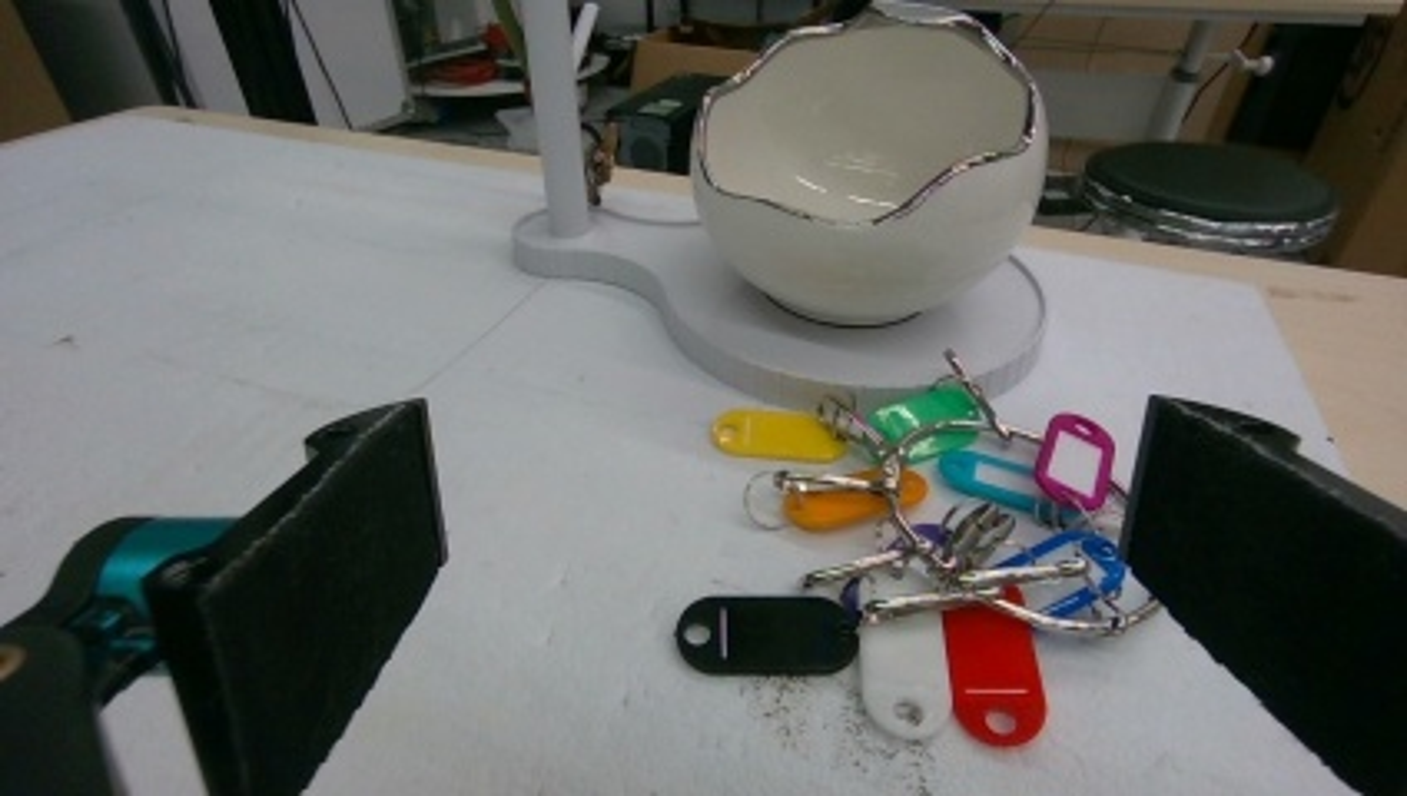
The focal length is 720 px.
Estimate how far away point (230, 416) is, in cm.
26.7
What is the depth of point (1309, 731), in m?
0.070
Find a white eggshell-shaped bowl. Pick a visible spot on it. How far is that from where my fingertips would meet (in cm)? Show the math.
Where the fingertips would meet: pixel (759, 439), depth ~ 11.2 cm
White eggshell-shaped bowl: pixel (871, 164), depth ~ 32.2 cm
Ahead = object depth - fingertip depth = 32.2 - 11.2 = 21.0 cm
Right of the fingertips ~ 6.6 cm
Down from the fingertips ~ -11.1 cm
Straight-line distance = sqrt(ahead**2 + right**2 + down**2) = sqrt(21.0**2 + 6.6**2 + (-11.1)**2) = 24.7 cm
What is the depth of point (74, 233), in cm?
39.8
